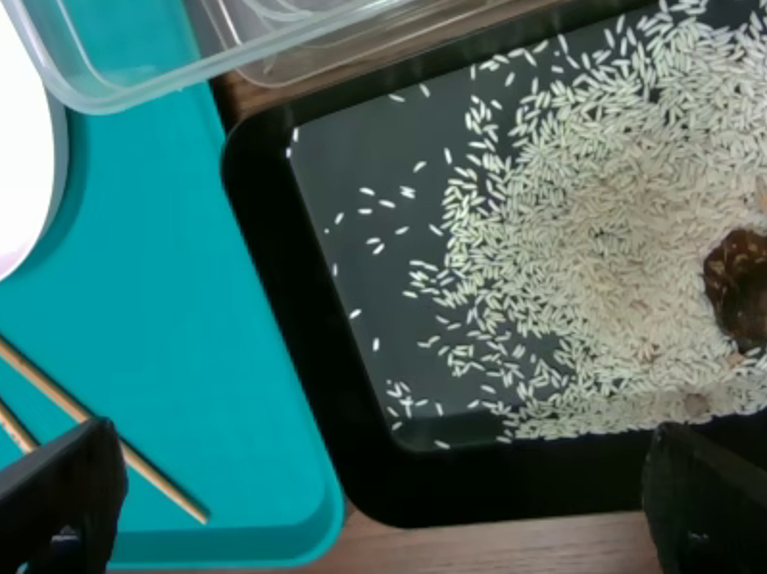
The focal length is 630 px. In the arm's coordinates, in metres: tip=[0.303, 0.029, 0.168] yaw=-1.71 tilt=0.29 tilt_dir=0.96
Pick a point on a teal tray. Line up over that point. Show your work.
Teal tray: at (131, 308)
Going straight down, the gripper lands at: (492, 193)
Offset right in the picture ≈ -0.183 m
Offset up in the picture ≈ -0.076 m
Picture right, in the arm's axes = (cos(yaw), sin(yaw)) = (cos(-1.71), sin(-1.71)) = (-0.139, -0.990)
Picture up, in the arm's axes = (-sin(yaw), cos(yaw)) = (0.990, -0.139)
Move = offset right × picture right + offset up × picture up = -0.183 × (-0.139, -0.990) + (-0.076) × (0.990, -0.139) = (-0.050, 0.192) m
Goal = tip + move = (0.303, 0.029) + (-0.050, 0.192) = (0.253, 0.221) m
Distance to move = √((-0.050)² + 0.192²) = 0.198 m
Lined up before the move (within 0.02 m)? 0.198 ≥ 0.02, so no
